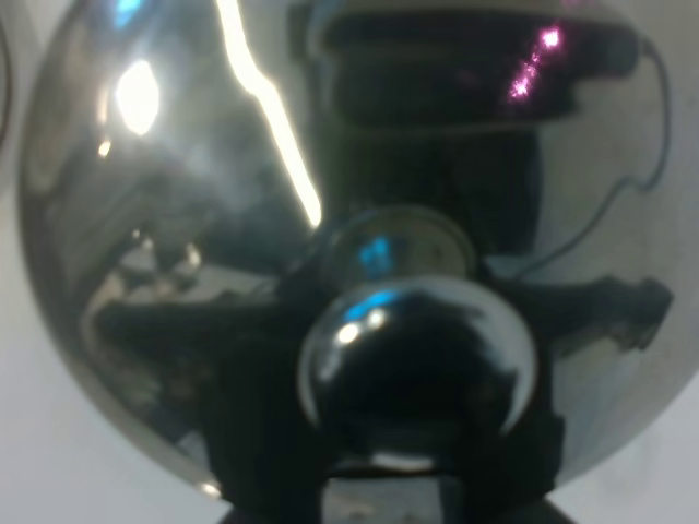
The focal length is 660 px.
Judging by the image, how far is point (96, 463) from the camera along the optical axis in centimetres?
20.0

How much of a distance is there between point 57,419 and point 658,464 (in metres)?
0.234

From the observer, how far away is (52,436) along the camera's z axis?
19.5 cm

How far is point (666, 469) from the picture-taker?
28.0 centimetres

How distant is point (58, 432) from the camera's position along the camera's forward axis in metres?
0.196

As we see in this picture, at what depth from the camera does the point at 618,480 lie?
0.276 metres

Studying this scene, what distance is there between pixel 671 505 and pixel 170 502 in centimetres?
20.7

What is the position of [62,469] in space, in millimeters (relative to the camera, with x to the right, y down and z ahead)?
(-85, 61, 197)

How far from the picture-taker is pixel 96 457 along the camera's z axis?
0.200m

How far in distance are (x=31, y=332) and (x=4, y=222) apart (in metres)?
0.032

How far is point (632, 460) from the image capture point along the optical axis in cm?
27.7

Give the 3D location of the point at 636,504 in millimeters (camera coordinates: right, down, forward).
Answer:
(117, 100, 277)

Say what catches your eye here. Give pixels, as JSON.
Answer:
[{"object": "blurred teapot", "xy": [143, 219]}]

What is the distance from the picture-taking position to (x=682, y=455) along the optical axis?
0.924 ft
